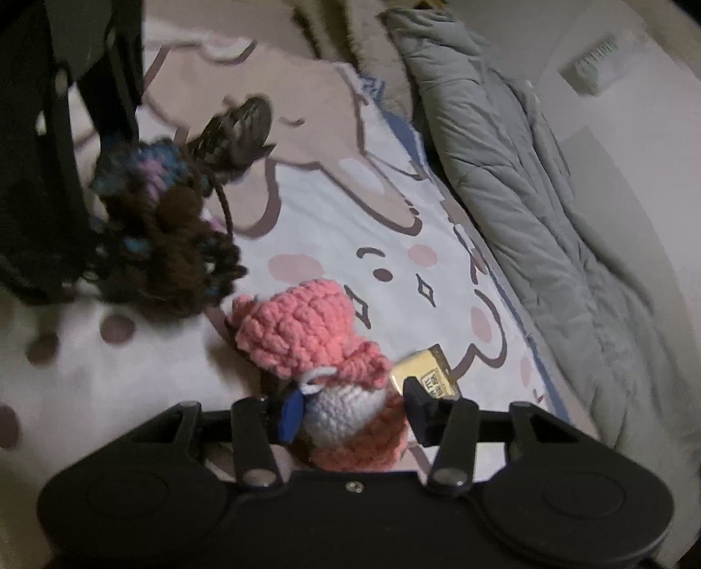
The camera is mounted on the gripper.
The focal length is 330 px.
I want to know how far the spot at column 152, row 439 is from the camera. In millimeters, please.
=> 67 mm from the camera.
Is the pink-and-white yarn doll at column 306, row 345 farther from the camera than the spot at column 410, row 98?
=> No
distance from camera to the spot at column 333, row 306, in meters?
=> About 0.131 m from the camera.
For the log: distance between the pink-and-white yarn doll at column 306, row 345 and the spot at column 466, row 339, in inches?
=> Looks like 9.7 in.
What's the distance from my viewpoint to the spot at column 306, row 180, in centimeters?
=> It's about 29.5 cm away.
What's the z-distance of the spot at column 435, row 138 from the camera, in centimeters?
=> Estimated at 58.3 cm.
